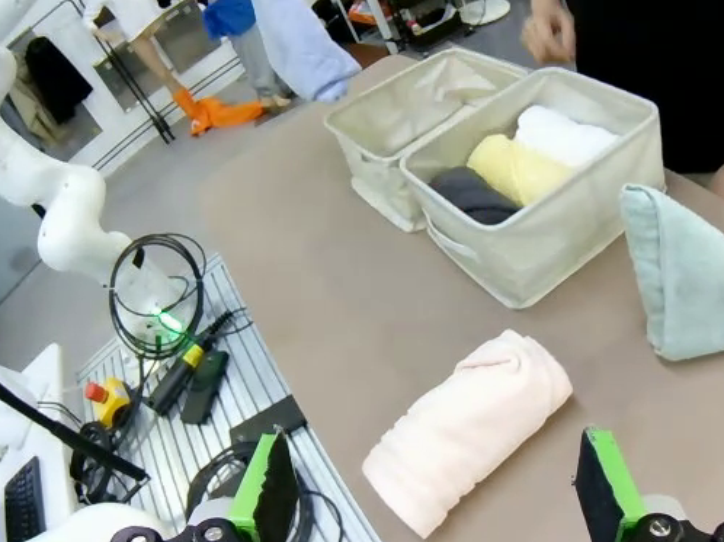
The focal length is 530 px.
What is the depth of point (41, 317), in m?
2.899
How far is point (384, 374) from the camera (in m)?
0.635
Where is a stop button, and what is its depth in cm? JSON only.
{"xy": [109, 401], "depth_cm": 88.7}
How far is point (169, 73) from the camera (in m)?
3.313
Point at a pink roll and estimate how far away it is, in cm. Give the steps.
Location: (470, 426)
Endpoints: (386, 505), (545, 350)
Size in the image = √((545 − 386)² + (505 − 350)²) = 222 px
Physical size ≈ 21.5 cm
Depth = focal length × physical size / size in the image = 530 × 21.5 / 222 = 51.3 cm
